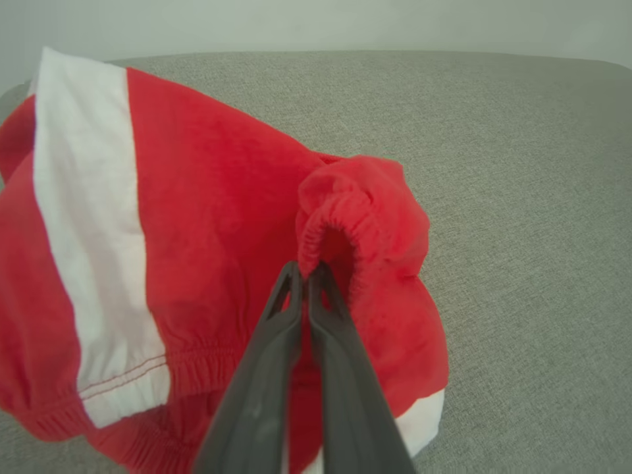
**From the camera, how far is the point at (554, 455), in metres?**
Maybe 0.158 metres.

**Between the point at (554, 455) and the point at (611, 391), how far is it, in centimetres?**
I get 6.1 centimetres.

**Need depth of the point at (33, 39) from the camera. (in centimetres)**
30.1 centimetres or so.

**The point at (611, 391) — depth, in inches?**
It's 7.1 inches away.

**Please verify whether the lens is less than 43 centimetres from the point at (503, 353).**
Yes

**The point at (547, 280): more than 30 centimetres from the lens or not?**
No

